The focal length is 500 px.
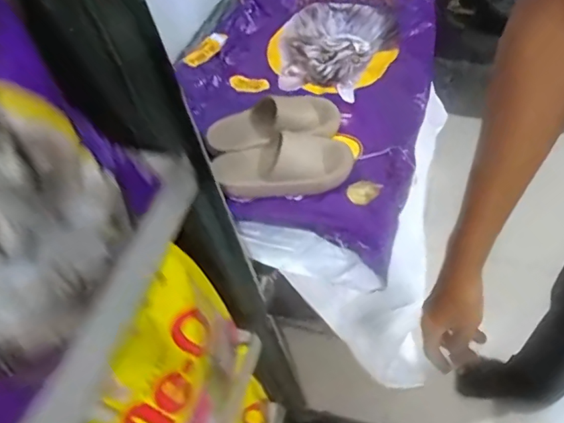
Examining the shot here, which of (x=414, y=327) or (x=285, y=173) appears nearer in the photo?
(x=285, y=173)

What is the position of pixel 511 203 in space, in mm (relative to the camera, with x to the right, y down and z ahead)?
(222, -8, 447)

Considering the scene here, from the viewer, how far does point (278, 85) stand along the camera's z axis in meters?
1.068

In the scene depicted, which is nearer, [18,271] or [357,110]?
[18,271]

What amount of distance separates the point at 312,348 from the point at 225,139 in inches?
22.90

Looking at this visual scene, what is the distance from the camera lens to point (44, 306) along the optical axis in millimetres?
245

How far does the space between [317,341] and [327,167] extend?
552mm

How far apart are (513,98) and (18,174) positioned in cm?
34.4

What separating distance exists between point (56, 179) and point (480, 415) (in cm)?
109.9

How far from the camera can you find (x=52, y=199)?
257mm

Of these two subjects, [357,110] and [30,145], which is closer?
[30,145]

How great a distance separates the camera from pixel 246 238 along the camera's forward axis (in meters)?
0.856

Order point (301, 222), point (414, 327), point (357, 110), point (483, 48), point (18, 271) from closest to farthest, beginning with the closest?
point (18, 271), point (301, 222), point (357, 110), point (414, 327), point (483, 48)

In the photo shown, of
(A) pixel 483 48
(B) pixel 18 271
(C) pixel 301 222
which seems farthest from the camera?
(A) pixel 483 48

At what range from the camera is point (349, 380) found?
1194mm

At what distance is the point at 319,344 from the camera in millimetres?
1242

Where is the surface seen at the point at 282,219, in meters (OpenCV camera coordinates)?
(0.006, 0.014, 0.855)

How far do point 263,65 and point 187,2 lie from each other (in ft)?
2.754

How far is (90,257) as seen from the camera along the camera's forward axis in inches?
10.39

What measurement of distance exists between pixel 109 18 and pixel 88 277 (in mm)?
203

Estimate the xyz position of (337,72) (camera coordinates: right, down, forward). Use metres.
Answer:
(0.126, -0.302, 1.083)

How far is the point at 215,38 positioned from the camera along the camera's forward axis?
118.7 centimetres

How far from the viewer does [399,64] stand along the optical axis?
1.031 meters
